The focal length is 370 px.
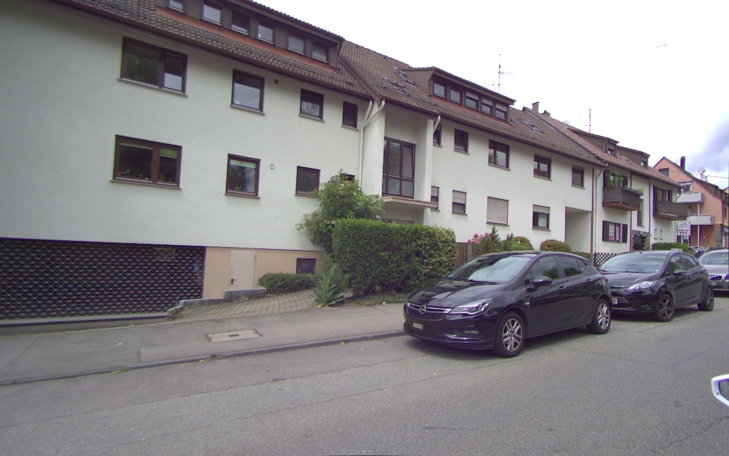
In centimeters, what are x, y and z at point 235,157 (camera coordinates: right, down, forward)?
(-432, -230, 1225)

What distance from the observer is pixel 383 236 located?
9.53 meters

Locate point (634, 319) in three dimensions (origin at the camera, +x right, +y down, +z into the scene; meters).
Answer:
(5.20, 1.66, 7.26)

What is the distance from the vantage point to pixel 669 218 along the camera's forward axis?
3094 centimetres

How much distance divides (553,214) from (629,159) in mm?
12961

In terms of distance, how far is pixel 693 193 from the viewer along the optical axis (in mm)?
46836

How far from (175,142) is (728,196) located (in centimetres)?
7606

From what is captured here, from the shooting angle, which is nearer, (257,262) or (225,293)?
(225,293)

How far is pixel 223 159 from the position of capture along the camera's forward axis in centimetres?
1195

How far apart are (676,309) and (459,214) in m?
9.38

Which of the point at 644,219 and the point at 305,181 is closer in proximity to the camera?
the point at 305,181

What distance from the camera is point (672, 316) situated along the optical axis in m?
7.66

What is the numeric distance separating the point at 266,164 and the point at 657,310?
11.3 metres

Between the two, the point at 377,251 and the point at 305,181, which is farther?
the point at 305,181

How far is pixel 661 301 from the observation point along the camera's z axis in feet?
25.7

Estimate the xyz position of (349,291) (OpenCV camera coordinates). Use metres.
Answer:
(-0.54, 1.76, 11.24)

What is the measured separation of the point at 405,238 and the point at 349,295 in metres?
2.05

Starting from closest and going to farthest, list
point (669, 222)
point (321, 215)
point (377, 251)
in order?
point (377, 251), point (321, 215), point (669, 222)

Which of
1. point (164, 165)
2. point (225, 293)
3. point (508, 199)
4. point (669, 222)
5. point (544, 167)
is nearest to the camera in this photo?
point (225, 293)

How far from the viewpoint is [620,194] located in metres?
24.1

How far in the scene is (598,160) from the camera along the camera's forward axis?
23249mm

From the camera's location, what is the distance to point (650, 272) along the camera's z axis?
7916mm

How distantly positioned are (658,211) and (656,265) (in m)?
25.7
